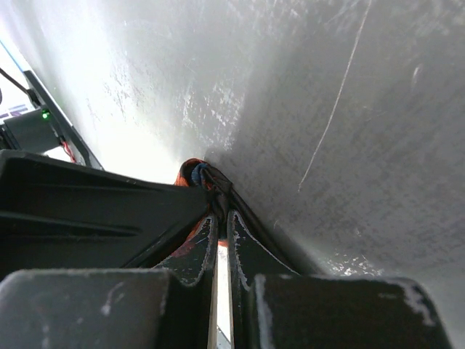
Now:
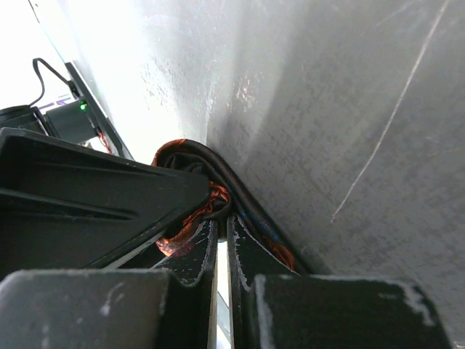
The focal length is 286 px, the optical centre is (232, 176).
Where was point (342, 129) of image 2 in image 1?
[303, 108]
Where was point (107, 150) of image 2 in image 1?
[73, 161]
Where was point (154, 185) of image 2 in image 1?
moved
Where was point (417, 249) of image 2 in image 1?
[365, 200]
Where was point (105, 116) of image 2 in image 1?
[70, 124]
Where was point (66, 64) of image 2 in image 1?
[25, 72]
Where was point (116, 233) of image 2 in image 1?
moved
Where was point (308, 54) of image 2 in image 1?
[275, 48]
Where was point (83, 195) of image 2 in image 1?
moved
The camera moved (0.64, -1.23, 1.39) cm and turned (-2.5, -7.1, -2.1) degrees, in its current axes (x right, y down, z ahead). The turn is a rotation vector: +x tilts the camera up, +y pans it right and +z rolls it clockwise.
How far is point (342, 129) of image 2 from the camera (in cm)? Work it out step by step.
Match in image 1: (303, 108)
Lens distortion: small
Without the rotation = (303, 108) rotated by (2.5, 7.1, 2.1) degrees = (346, 95)
Disparity in y = 95 - 129 = -34 px
Pixels from centre = 95 - 176 = -81 px
Depth = (focal length · move down - pixels from centre · move ahead) / disparity = (286 · (-1.23) - (-81) · 1.39) / (-34) = (-351.78 - (-112.59)) / (-34) = -239.19 / (-34) = 7.0 cm
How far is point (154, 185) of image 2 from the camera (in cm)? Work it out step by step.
Match in image 1: it moved, so can't triangulate
Estimated depth ≈ 12.1 cm
